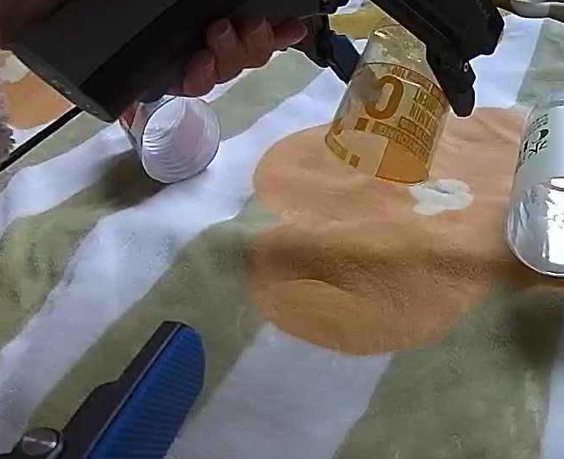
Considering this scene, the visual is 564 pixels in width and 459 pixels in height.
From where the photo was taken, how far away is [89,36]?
141mm

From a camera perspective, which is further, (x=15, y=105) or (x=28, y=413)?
(x=15, y=105)

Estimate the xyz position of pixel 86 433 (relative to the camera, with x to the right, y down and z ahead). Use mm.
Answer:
(-36, 35, 84)

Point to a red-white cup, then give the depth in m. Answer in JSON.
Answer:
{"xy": [173, 141], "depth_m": 0.369}

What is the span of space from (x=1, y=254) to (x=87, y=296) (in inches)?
3.59

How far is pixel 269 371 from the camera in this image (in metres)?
0.233

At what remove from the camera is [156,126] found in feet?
1.177

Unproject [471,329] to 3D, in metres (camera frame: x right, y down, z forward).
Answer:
(0.087, 0.048, 0.232)

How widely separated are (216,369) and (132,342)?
50 mm

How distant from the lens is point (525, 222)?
23.8cm

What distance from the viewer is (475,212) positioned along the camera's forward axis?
12.16 inches

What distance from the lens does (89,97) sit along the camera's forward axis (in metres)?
0.147

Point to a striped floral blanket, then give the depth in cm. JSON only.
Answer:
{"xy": [422, 449], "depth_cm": 17.9}

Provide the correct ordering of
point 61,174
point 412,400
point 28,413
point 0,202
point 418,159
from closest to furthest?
1. point 412,400
2. point 28,413
3. point 418,159
4. point 0,202
5. point 61,174

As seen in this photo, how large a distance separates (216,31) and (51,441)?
0.461ft

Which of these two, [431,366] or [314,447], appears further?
[431,366]

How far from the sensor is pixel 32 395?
233 mm

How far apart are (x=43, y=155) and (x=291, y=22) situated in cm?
33.2

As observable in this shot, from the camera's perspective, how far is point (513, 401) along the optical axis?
7.48 inches
